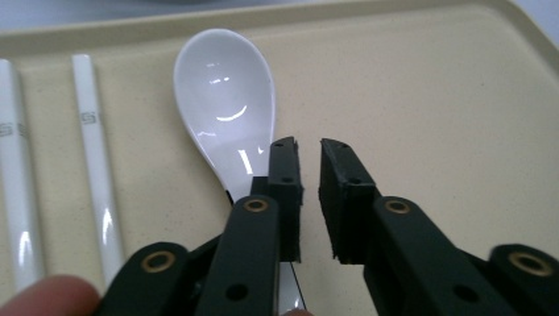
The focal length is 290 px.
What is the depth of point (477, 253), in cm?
14.2
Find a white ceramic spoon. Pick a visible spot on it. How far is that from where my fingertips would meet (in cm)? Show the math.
Where the fingertips would meet: pixel (305, 163), depth ≈ 11.2 cm
White ceramic spoon: pixel (224, 82), depth ≈ 12.5 cm
Forward = object depth − fingertip depth = 12.5 − 11.2 = 1.3 cm
Right of the fingertips ≈ -3.4 cm
Down from the fingertips ≈ -3.5 cm
Straight-line distance = √(forward² + right² + down²) = √(1.3² + (-3.4)² + (-3.5)²) = 5.0 cm
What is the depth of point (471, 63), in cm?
20.4
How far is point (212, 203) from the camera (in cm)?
11.6
